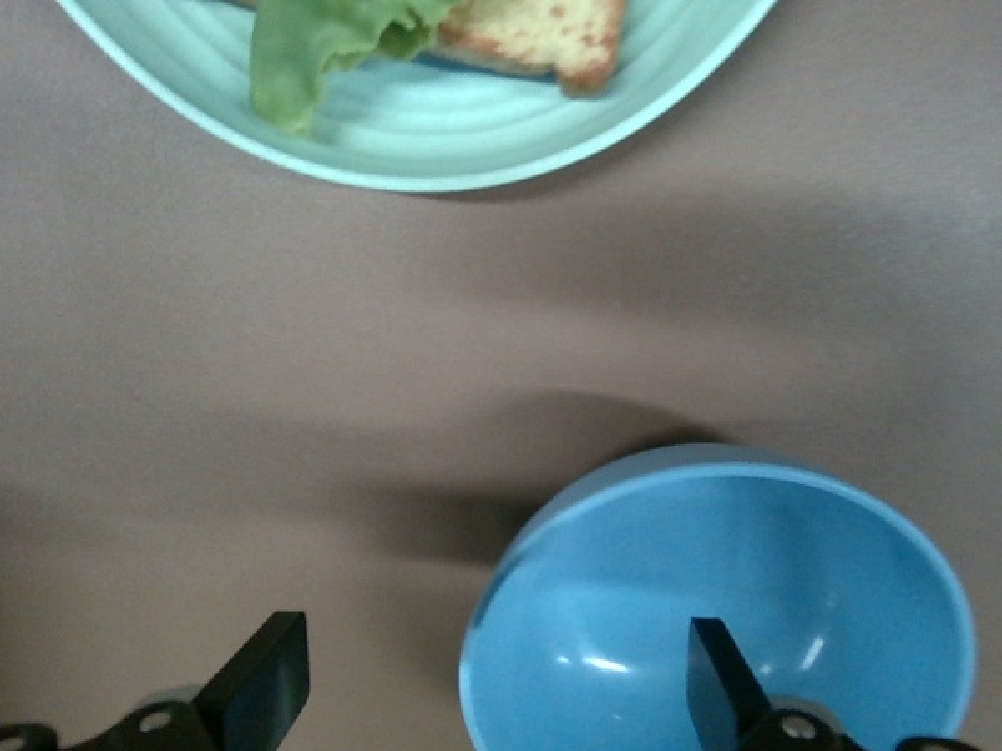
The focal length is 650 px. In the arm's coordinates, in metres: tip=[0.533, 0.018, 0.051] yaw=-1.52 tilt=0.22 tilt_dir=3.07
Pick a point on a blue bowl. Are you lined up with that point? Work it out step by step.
Blue bowl: at (844, 608)
Spot straight below the gripper: (505, 600)
Error right in the image: about 0.105 m
Error up in the image: about -0.015 m
Image right, in the arm's axes = (cos(yaw), sin(yaw)) = (cos(-1.52), sin(-1.52)) = (0.051, -0.999)
Image up, in the arm's axes = (-sin(yaw), cos(yaw)) = (0.999, 0.051)
Move = error right * image right + error up * image up = 0.105 * (0.051, -0.999) + (-0.015) * (0.999, 0.051) = (-0.010, -0.106) m
Target = tip + move = (0.533, 0.018) + (-0.010, -0.106) = (0.523, -0.088) m
Distance to move = sqrt((-0.010)^2 + (-0.106)^2) = 0.106 m
Lined up (within 0.02 m)? 0.106 >= 0.02, so no
